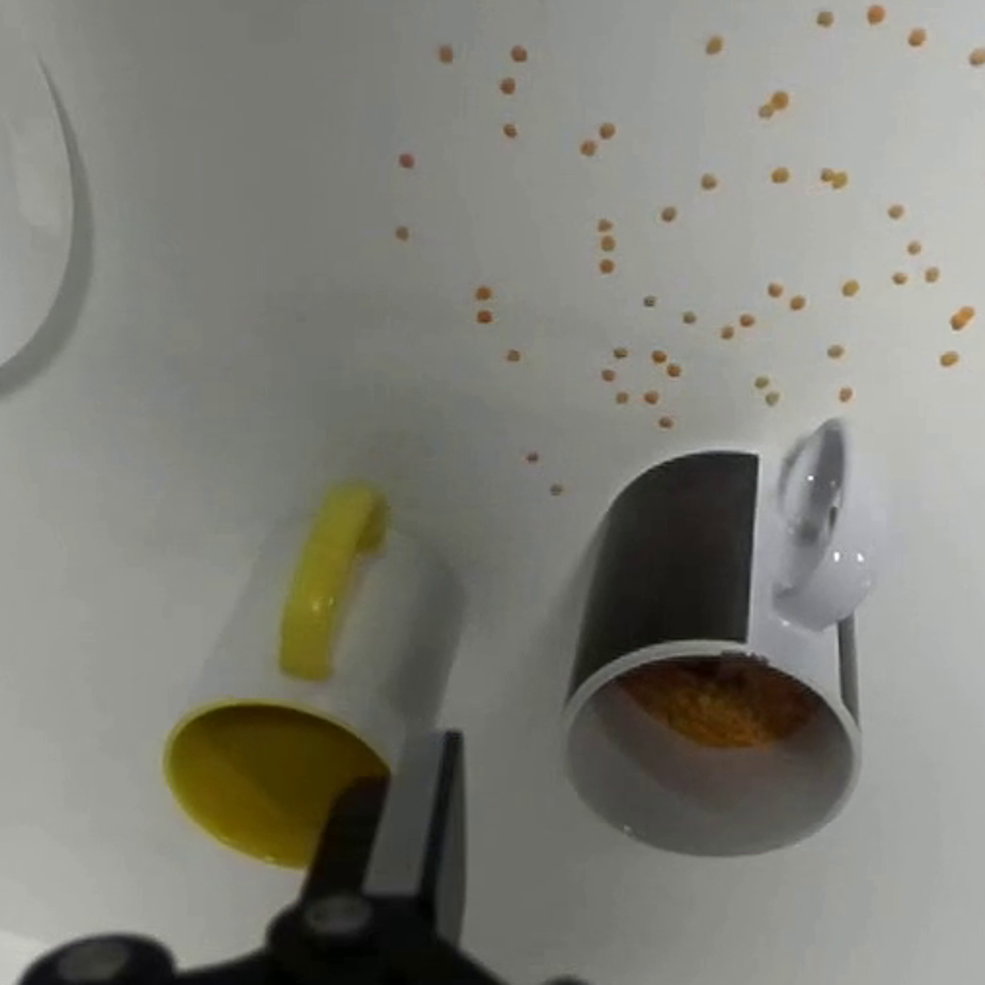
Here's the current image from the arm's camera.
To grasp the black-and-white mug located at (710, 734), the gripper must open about 3 in.
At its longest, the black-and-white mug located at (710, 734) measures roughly 5 in.
